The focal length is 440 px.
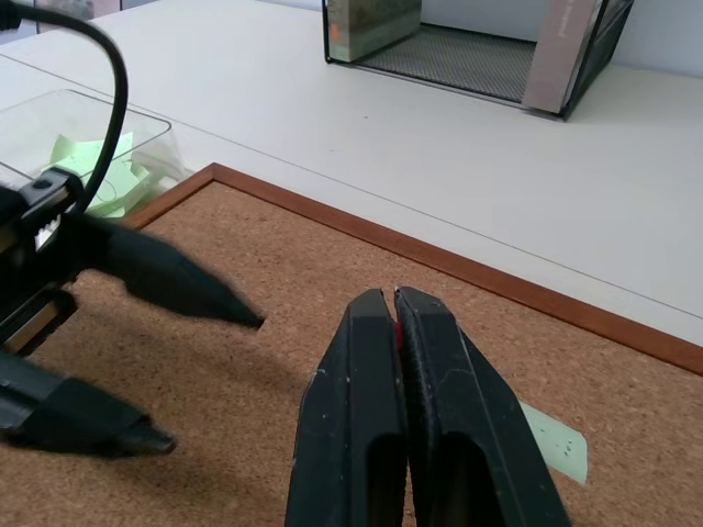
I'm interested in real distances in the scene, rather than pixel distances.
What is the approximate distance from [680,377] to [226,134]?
392mm

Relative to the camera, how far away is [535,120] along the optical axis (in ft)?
1.369

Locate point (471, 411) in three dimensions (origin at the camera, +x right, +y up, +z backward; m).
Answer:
(0.018, -0.021, -0.061)

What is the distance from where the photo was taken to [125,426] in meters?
0.113

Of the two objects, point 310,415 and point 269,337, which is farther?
point 269,337

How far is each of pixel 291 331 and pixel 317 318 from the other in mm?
16

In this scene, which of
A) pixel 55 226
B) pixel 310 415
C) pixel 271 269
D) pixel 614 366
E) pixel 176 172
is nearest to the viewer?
pixel 310 415

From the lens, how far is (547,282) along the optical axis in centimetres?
26.6

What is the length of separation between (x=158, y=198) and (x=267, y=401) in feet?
0.633

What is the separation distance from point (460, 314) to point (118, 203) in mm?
246

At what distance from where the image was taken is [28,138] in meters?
0.361

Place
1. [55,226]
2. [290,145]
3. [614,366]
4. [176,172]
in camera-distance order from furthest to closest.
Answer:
1. [290,145]
2. [176,172]
3. [614,366]
4. [55,226]

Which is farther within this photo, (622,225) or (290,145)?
(290,145)

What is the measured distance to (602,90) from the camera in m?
0.462

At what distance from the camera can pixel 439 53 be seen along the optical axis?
1.816 ft

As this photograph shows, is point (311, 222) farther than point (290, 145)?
No

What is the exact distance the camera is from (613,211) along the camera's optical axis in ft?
1.029

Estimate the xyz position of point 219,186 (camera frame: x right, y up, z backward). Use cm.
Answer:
(-9.8, 6.0, -33.2)

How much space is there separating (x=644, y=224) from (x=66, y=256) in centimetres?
34.8

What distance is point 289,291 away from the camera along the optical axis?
250 millimetres

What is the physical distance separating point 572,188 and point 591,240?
64mm

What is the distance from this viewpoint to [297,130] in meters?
0.419

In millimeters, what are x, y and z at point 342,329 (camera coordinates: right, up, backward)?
(-1, -12, -78)
